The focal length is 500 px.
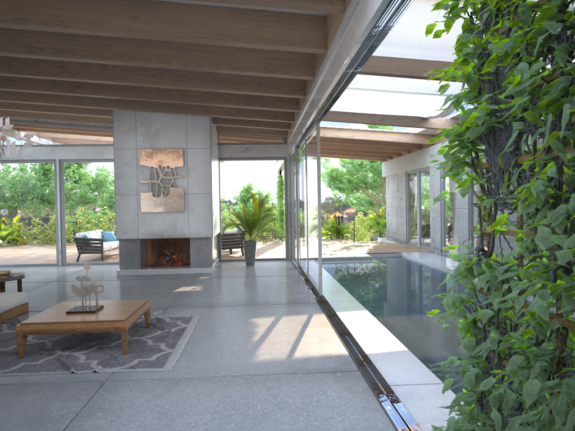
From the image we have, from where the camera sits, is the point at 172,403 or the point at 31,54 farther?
the point at 31,54

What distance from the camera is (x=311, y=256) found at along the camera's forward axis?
8.97m

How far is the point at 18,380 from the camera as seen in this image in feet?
13.8

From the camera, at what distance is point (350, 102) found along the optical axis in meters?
10.1

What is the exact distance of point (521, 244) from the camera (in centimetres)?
146

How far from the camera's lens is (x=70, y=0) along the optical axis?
208 inches

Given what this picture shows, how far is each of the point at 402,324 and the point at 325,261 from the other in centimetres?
678

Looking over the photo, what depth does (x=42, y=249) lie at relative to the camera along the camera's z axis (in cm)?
1259

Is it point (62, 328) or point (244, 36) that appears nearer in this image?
point (62, 328)

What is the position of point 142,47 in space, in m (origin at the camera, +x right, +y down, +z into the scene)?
(-1.88, -2.19, 6.49)

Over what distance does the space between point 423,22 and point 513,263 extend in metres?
4.88

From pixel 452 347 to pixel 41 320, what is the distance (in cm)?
416

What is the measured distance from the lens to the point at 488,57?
168 cm

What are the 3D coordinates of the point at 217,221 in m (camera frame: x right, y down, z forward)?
(-1.68, 0.14, 11.87)

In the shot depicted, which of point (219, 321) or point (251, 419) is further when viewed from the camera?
point (219, 321)

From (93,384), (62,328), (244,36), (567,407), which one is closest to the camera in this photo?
(567,407)

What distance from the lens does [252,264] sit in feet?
38.9

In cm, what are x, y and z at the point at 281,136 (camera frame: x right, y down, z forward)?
(-15, -197, 1236)

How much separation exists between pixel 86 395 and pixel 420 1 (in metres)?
5.00

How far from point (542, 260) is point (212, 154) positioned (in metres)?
10.0

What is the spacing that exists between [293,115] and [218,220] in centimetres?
363

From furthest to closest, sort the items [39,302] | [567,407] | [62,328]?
[39,302]
[62,328]
[567,407]

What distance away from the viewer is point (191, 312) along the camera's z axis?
22.3ft
